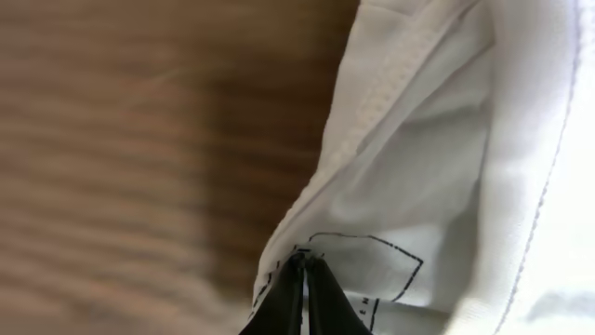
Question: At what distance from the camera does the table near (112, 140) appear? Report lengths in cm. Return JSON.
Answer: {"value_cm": 9.7}

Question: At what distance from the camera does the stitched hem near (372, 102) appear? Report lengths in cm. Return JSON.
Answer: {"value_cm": 7.8}

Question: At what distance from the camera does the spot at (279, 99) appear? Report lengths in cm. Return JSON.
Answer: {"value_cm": 9.0}

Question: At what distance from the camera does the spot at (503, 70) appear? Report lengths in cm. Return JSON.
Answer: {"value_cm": 7.5}

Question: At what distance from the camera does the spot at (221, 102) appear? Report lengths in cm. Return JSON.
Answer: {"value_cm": 9.2}

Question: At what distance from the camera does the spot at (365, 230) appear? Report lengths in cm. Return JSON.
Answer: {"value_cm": 8.6}

